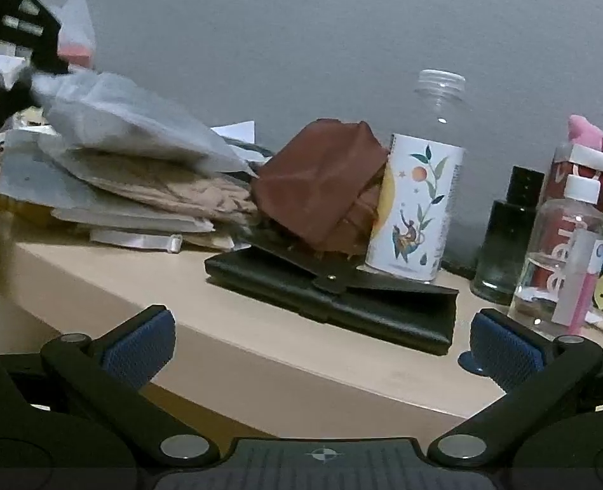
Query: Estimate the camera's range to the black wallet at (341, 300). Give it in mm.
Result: approximately 286 millimetres
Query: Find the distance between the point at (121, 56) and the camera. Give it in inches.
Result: approximately 28.2 inches
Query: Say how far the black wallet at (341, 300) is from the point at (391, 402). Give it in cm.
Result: approximately 8.3 centimetres
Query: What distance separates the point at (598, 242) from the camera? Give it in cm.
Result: approximately 27.2 centimetres
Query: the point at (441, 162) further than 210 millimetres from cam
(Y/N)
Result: Y
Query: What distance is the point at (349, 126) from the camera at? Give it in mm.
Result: approximately 414 millimetres
